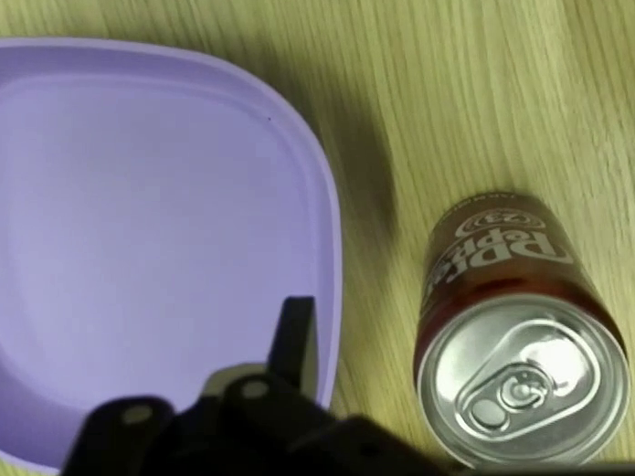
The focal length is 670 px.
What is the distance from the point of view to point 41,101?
27.9 centimetres

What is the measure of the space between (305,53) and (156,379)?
16.1 cm

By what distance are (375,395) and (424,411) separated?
0.395 ft

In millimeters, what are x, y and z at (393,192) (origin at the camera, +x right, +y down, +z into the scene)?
(31, -18, 266)

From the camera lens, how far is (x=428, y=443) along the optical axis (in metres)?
0.30

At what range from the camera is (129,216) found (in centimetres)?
28.8

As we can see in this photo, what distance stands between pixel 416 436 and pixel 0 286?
0.20 metres

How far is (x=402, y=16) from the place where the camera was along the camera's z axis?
24.5cm

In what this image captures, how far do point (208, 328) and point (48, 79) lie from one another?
12.0 centimetres

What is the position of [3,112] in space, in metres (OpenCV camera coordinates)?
(-0.127, -0.051, 0.283)

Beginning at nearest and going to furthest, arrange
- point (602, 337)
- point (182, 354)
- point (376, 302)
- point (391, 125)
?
1. point (602, 337)
2. point (391, 125)
3. point (376, 302)
4. point (182, 354)

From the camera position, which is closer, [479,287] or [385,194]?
[479,287]

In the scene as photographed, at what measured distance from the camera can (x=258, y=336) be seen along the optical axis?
294 millimetres

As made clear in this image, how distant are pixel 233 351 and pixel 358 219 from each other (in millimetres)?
83

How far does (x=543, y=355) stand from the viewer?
16.5 centimetres

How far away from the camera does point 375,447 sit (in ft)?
0.29

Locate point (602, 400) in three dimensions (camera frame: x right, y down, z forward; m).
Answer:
(0.073, 0.042, 0.166)

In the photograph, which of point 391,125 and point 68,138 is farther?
point 68,138

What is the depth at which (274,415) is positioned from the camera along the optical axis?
106 millimetres

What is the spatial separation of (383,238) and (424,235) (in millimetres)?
17

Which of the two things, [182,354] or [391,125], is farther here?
[182,354]

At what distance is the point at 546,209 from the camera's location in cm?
24.9

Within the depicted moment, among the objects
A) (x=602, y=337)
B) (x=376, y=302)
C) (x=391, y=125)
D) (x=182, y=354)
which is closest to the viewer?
(x=602, y=337)
